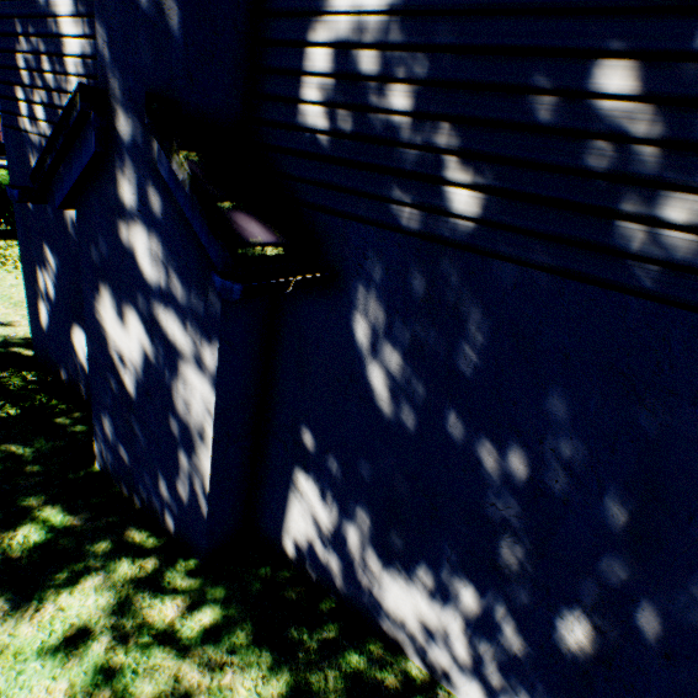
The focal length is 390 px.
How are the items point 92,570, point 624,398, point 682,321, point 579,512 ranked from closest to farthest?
point 682,321 < point 624,398 < point 579,512 < point 92,570

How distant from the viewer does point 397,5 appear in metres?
2.32

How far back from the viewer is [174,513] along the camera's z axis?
4.00 meters

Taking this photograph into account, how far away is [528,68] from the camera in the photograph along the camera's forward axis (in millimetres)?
2055

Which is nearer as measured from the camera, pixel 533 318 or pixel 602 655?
pixel 533 318

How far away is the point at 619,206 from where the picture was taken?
6.51 ft

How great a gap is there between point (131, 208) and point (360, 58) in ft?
6.77

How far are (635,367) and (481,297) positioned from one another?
2.90ft

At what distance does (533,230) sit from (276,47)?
87.1 inches

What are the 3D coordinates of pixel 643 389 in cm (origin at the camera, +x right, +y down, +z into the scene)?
(157, 22, 210)

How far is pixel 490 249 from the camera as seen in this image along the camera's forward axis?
235 cm

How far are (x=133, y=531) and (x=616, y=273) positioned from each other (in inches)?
189

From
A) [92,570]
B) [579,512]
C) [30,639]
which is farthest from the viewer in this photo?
[92,570]

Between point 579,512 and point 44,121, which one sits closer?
point 579,512

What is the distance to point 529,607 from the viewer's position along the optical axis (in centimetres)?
275

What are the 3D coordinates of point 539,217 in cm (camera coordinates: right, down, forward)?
(105, -72, 218)

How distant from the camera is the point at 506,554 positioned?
276 centimetres

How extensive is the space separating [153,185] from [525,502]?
3.47 meters

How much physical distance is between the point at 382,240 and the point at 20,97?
210 inches

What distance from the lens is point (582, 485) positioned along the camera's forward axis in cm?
238

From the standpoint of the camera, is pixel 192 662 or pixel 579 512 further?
pixel 192 662

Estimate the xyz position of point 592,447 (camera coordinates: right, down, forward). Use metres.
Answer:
(1.42, 0.58, 2.30)
